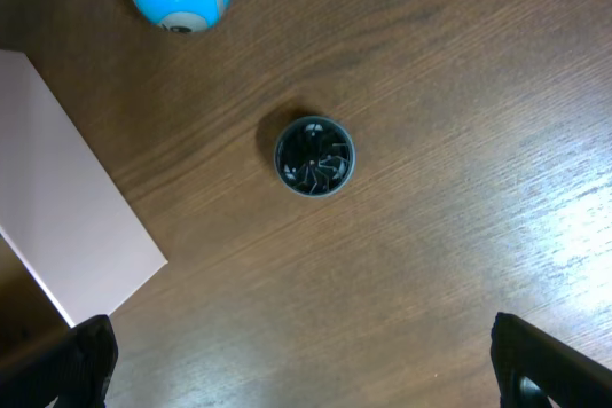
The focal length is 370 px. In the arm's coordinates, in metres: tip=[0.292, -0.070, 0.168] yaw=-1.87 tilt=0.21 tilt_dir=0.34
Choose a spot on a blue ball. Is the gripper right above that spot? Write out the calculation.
Blue ball: at (183, 13)
Where the gripper would land: (325, 193)
Offset right in the image ~ -0.079 m
Offset up in the image ~ 0.106 m
Image right, in the arm's axes = (cos(yaw), sin(yaw)) = (cos(-1.87), sin(-1.87)) = (-0.295, -0.956)
Image up, in the arm's axes = (-sin(yaw), cos(yaw)) = (0.956, -0.295)
Move = offset right * image right + offset up * image up = -0.079 * (-0.295, -0.956) + 0.106 * (0.956, -0.295) = (0.125, 0.044) m
Goal = tip + move = (0.292, -0.070) + (0.125, 0.044) = (0.417, -0.026) m
Distance to move = sqrt(0.125**2 + 0.044**2) = 0.133 m
Lined up (within 0.02 m)? 0.133 >= 0.02, so no
